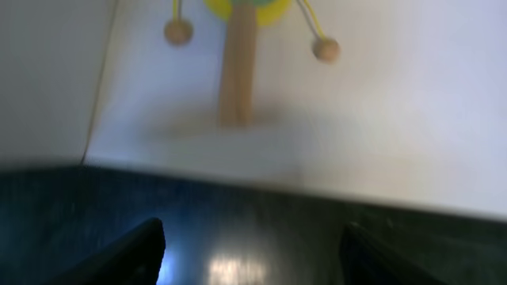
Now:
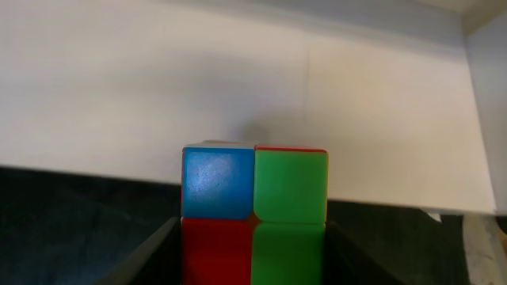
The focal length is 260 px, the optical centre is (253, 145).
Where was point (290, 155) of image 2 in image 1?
moved
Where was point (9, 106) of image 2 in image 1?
[378, 139]
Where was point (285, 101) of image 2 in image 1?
out of view
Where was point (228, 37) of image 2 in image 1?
out of view
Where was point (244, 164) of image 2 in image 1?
moved
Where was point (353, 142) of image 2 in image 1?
out of view
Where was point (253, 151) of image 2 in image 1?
moved
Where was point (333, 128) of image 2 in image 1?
out of view
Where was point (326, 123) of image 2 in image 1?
out of view
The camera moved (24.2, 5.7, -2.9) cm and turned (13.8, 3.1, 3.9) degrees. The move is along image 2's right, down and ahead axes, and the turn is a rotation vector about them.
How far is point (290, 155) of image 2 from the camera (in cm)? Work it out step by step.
In image 1: it moved, so can't triangulate
Depth ≈ 8.3 cm
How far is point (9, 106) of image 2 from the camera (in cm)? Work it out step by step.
In image 1: (378, 139)
Lens distortion: small
With the camera's turn undone = (378, 139) rotated by (-13.8, -3.1, -3.9) degrees = (365, 194)
Disparity in x = 365 − 9 = 356 px
Pixels from centre = 365 − 253 = 112 px
Depth = (focal length × move right − pixels from centre × move ahead) ÷ disparity = (260 × 24.2 − 112 × (-2.9)) ÷ 356 = (6292 − (-324.8)) ÷ 356 = 6616.8 ÷ 356 = 18.6 cm
